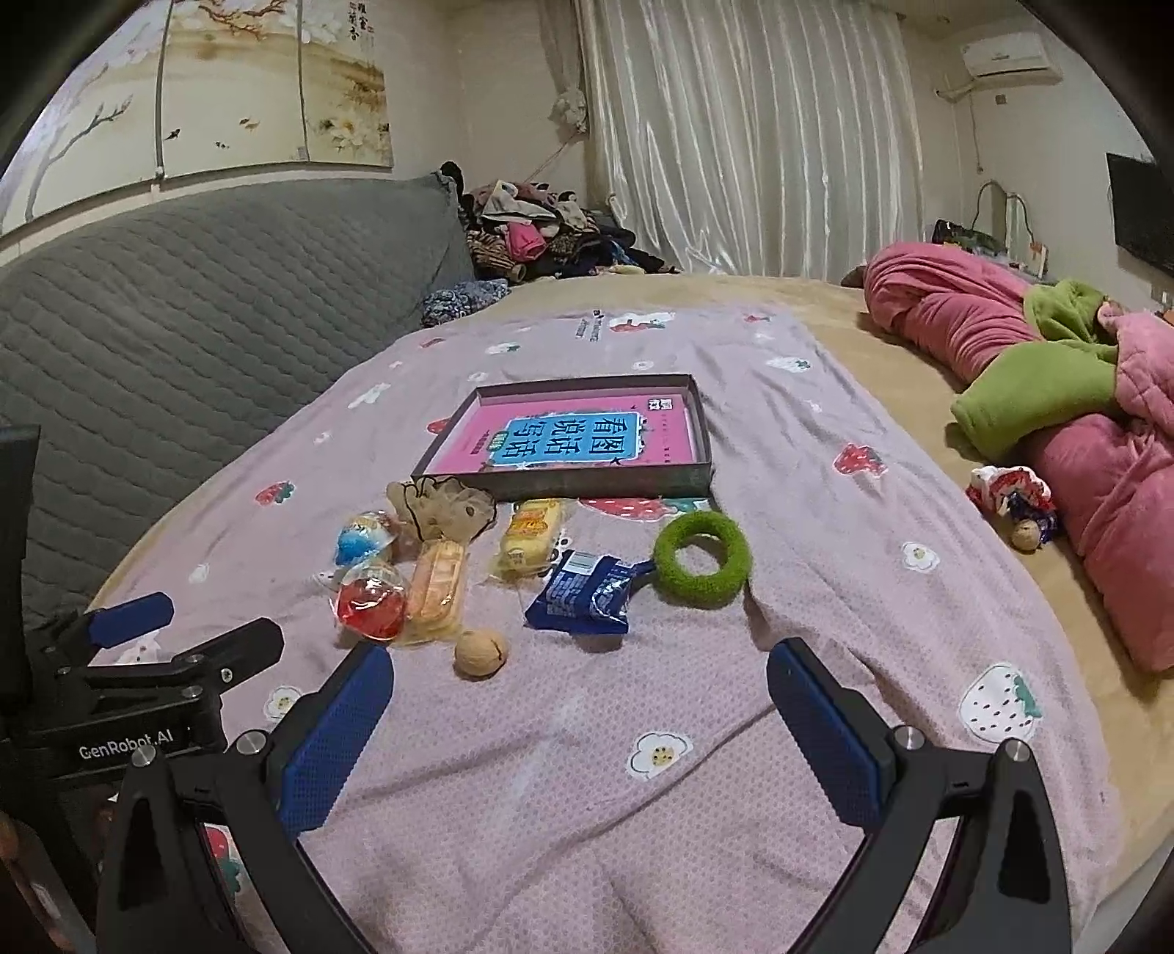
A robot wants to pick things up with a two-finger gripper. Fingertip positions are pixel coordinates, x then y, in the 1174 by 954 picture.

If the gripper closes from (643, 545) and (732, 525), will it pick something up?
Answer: Yes

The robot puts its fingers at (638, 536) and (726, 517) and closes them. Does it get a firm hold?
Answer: No

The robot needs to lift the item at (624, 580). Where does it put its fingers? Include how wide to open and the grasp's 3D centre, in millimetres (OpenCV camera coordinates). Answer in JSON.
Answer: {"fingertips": [[638, 555], [690, 556]], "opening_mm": 40, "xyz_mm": [60, 32, 329]}

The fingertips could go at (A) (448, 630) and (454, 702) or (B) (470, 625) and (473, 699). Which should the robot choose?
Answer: B

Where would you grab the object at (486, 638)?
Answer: [[445, 662], [522, 648]]

